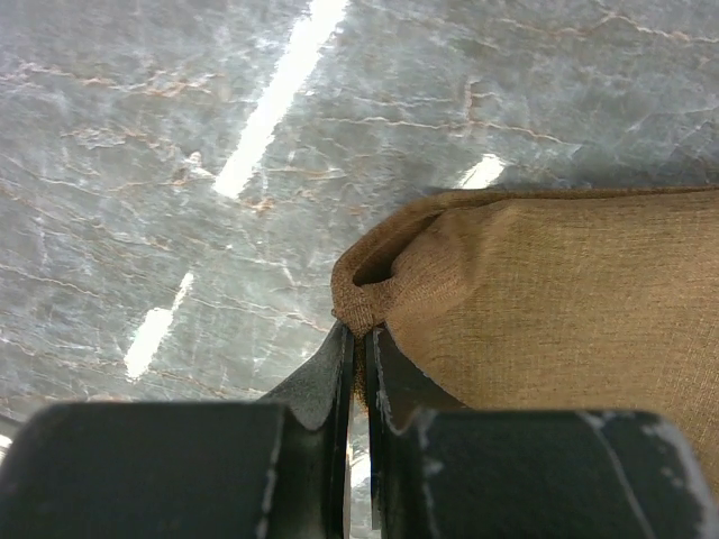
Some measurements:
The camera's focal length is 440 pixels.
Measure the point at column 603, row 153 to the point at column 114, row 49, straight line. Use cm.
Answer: 18.8 centimeters
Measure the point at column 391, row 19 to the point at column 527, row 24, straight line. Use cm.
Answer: 4.6 centimeters
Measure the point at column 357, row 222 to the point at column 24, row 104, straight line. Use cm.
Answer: 14.0 centimeters
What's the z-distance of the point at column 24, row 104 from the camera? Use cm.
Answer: 17.1 centimeters
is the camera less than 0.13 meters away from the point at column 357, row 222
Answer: No
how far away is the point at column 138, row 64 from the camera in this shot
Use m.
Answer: 0.161 meters
